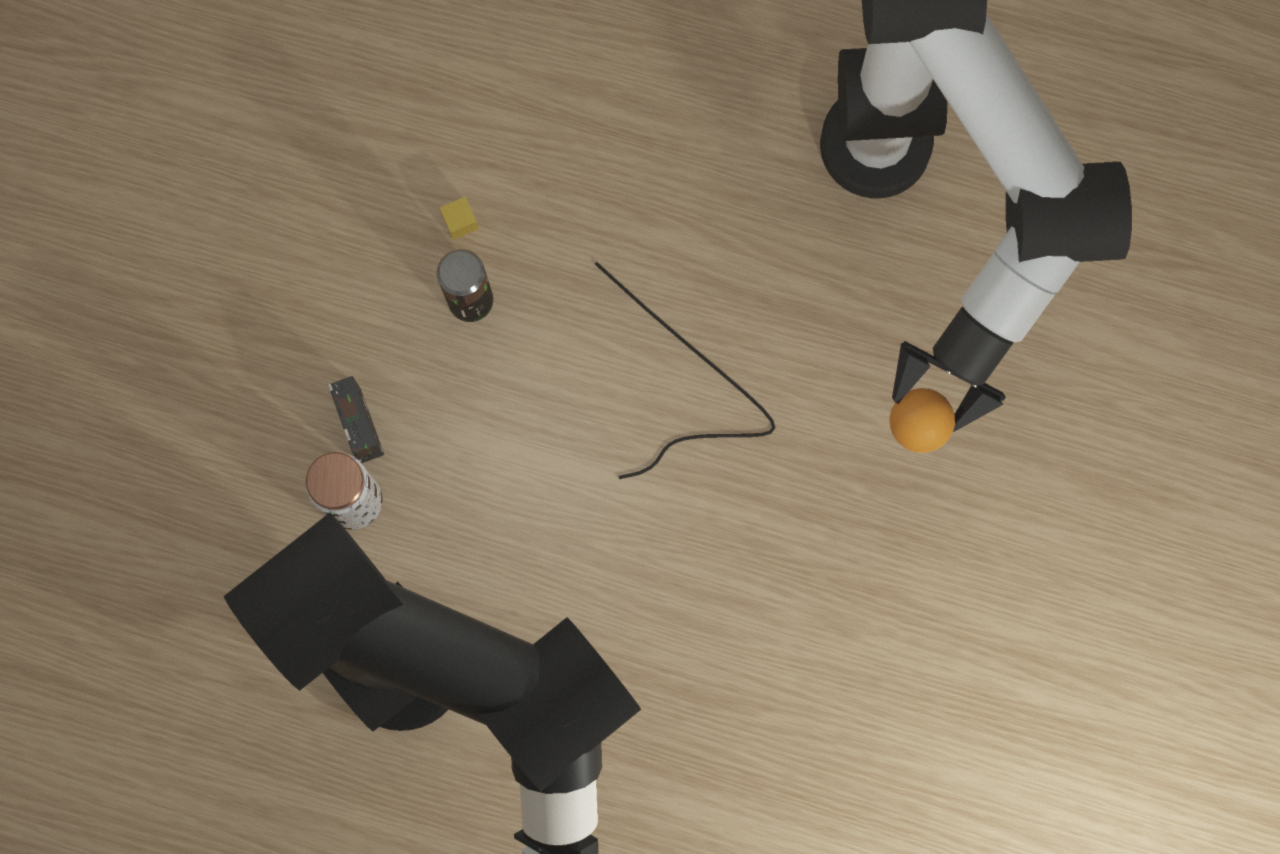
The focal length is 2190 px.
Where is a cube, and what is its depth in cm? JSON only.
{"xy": [459, 218], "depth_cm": 252.0}
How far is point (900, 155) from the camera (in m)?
2.503
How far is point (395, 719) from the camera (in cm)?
241.3
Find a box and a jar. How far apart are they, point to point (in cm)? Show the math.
Box: at (356, 419), depth ≈ 244.1 cm
Jar: at (344, 490), depth ≈ 234.6 cm
Offset across the image ≈ 7.6 cm
Depth offset = 244.1 − 234.6 = 9.5 cm
Distance = √(offset across the image² + depth offset²) = √(7.6² + 9.5²) = 12.2 cm
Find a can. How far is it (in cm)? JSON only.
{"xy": [465, 285], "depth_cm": 240.1}
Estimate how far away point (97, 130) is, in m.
2.578
